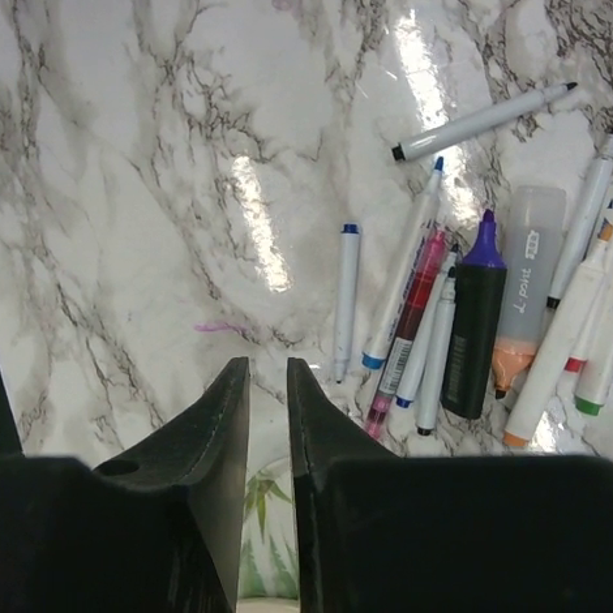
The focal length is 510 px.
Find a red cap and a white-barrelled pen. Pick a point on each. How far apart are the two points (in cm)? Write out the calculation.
Red cap: at (574, 365), depth ≈ 23.7 cm
White-barrelled pen: at (351, 238), depth ≈ 26.5 cm
Gap in the image plane ≈ 11.9 cm
Depth gap = 26.5 - 23.7 = 2.8 cm
Total distance = √(gap in the image plane² + depth gap²) = √(11.9² + 2.8²) = 12.2 cm
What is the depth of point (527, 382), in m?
0.241
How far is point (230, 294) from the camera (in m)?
0.296
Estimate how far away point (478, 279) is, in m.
0.236
